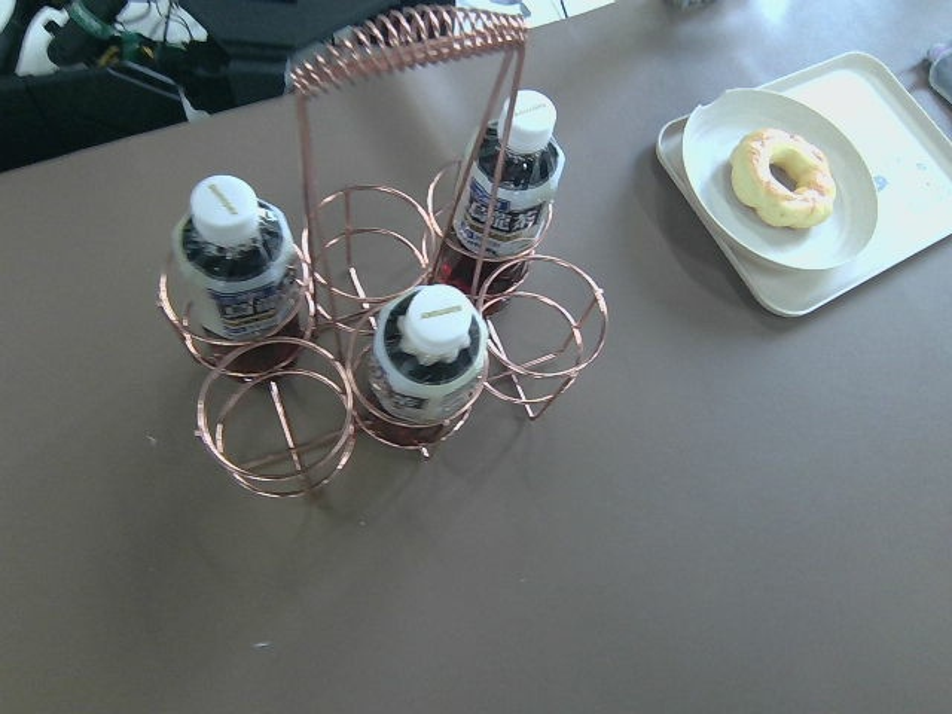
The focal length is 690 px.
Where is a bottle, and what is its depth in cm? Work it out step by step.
Location: (427, 356)
Endpoints: (371, 354), (485, 354)
Span in the image = 485 - 371 = 114 px
Real span ~ 6.8 cm
Depth = focal length * real span / span in the image = 690 * 6.8 / 114 = 41.2 cm
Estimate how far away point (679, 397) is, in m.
0.572
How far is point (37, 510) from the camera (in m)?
0.480
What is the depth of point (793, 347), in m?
0.602
